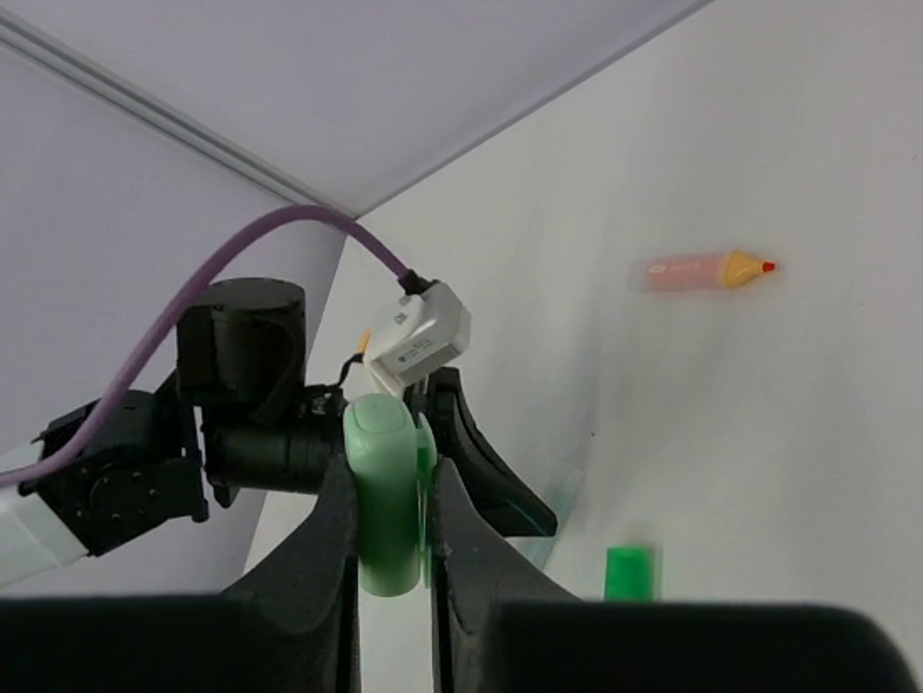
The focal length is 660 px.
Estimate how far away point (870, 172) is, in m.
0.356
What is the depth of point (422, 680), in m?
0.496
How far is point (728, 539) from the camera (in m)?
0.345
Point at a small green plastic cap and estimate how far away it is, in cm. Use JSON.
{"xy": [631, 564], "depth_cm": 37.3}
